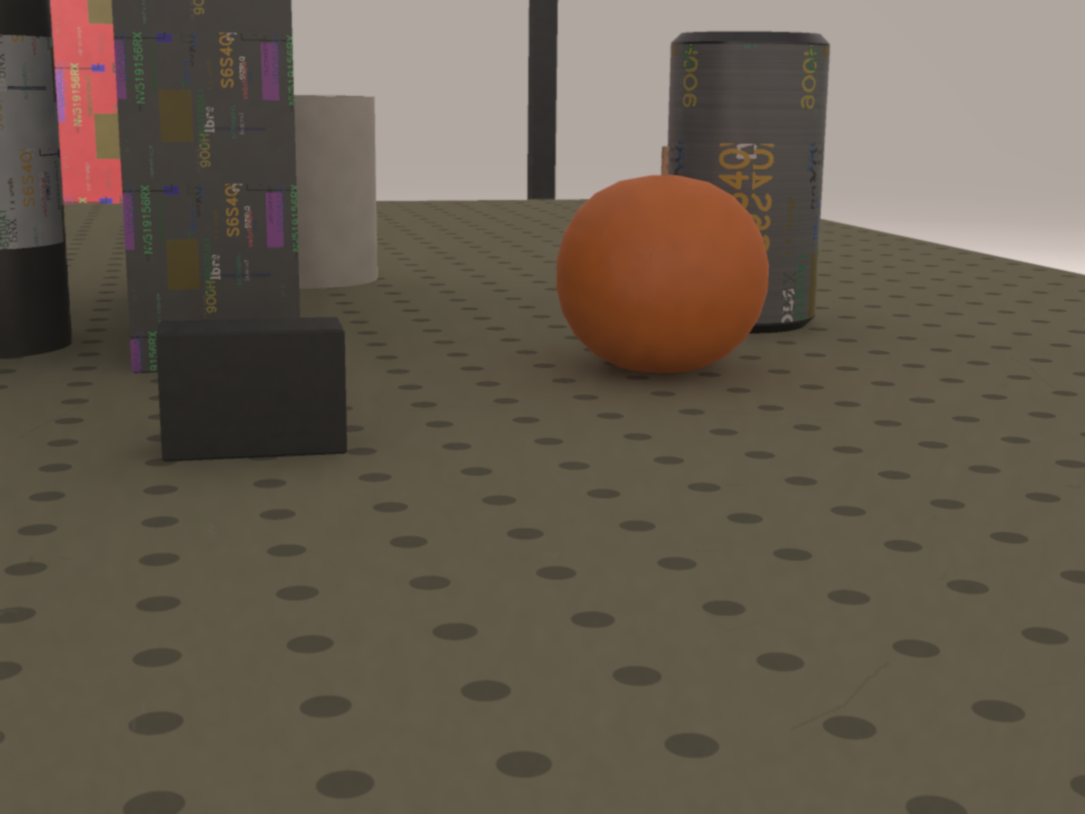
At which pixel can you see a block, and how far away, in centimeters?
(251, 388), 37.6 centimeters

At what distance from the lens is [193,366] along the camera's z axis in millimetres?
372

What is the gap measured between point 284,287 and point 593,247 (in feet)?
0.366

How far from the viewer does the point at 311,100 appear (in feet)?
2.218

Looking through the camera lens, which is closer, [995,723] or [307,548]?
[995,723]

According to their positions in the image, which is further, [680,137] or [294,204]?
[680,137]

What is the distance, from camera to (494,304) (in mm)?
653

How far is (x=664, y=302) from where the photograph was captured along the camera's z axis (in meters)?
0.463

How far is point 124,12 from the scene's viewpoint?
462 millimetres

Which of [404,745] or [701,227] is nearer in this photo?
[404,745]

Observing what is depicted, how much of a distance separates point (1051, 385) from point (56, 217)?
36.7cm

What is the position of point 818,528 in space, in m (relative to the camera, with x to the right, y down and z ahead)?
(0.065, 0.028, 0.326)

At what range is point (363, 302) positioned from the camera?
0.653 m

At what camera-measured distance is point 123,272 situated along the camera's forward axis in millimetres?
745

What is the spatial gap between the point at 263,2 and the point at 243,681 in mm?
299

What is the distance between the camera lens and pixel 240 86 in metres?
0.476

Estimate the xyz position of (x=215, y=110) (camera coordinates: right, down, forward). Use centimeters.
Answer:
(-11.1, -10.1, 47.6)

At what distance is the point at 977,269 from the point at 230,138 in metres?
0.483
